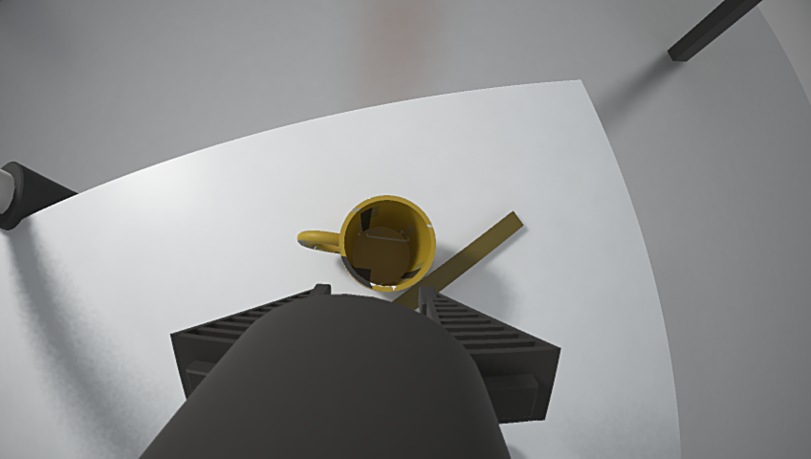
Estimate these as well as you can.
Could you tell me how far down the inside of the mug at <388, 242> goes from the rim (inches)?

3

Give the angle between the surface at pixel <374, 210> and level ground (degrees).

88

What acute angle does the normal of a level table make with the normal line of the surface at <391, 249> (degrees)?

0

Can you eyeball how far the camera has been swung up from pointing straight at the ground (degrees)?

14

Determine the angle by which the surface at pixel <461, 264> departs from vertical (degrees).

90

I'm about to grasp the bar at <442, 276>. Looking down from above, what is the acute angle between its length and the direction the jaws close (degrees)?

37

